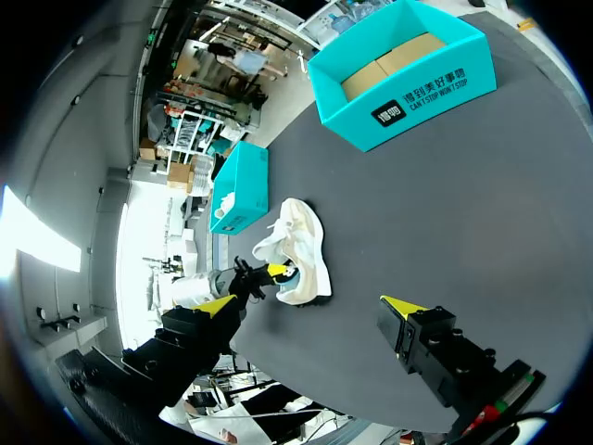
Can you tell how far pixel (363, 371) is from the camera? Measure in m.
0.338 m
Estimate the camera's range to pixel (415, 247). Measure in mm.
311 mm
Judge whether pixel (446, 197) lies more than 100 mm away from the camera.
yes
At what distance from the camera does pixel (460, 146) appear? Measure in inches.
9.8 in
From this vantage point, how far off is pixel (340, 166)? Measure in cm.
47.0 cm
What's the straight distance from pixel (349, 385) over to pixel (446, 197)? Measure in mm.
463 mm
